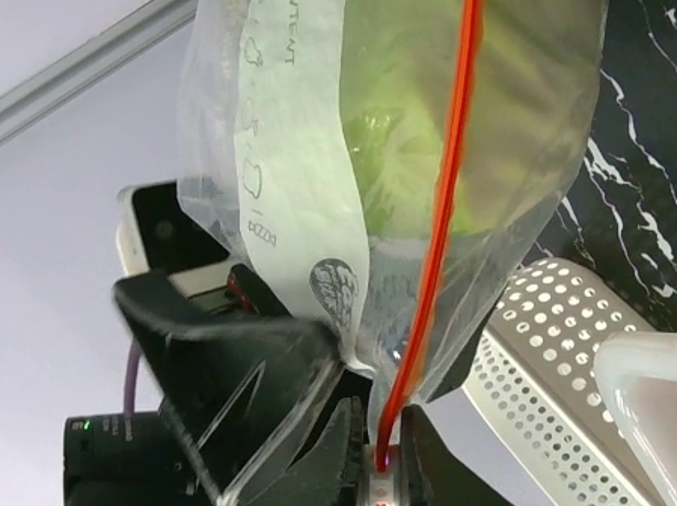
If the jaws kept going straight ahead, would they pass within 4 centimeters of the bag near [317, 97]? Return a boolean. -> False
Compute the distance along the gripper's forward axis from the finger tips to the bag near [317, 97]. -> Approximately 5 centimeters.
